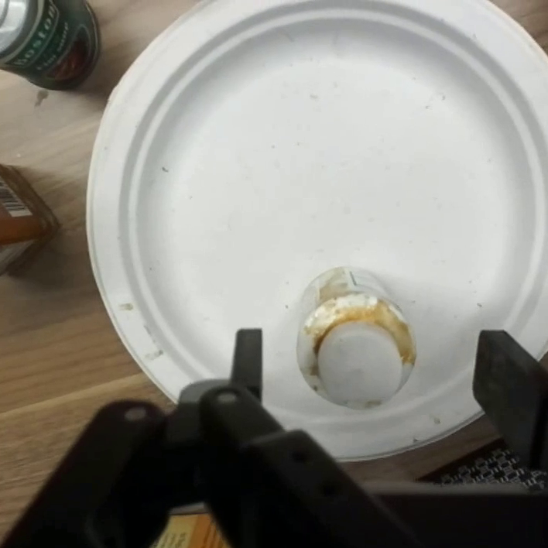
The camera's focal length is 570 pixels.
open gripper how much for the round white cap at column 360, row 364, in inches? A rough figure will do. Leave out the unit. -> 1
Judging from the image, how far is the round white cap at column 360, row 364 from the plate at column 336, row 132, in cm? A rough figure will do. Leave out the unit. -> 12
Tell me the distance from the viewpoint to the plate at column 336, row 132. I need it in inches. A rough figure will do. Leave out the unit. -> 10
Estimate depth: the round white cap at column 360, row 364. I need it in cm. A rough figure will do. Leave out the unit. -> 18
